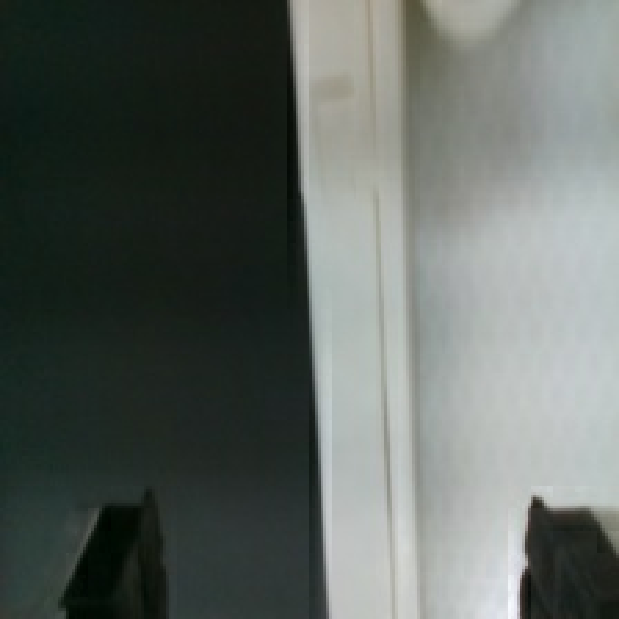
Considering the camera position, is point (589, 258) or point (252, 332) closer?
point (589, 258)

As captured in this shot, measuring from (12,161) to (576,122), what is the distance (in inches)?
8.03

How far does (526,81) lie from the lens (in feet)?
0.39

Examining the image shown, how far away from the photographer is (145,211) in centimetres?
16.3

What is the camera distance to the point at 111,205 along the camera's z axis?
0.549 feet

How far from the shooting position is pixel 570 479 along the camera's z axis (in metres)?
0.13

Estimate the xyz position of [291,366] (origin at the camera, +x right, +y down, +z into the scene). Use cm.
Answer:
(-0.8, 1.2, 15.2)

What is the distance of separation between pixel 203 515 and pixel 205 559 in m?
0.01

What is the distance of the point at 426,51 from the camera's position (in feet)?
0.41

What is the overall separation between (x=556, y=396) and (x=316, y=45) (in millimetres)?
89

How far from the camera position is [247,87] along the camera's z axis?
0.474 feet

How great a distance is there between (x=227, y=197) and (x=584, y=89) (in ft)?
0.35

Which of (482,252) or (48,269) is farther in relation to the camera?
(48,269)

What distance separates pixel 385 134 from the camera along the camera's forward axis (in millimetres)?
110

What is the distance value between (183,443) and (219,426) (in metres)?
0.02

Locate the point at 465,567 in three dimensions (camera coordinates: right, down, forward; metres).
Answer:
(0.049, 0.048, 0.143)

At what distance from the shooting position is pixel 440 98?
4.93 inches

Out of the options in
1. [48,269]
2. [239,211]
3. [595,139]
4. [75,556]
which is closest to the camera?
[75,556]

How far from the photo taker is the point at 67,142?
170mm

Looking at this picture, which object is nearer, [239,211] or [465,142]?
[465,142]

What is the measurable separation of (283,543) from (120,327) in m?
0.08

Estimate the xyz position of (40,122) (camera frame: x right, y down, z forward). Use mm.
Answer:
(-108, -40, 173)

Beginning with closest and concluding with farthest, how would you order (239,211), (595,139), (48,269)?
1. (595,139)
2. (239,211)
3. (48,269)
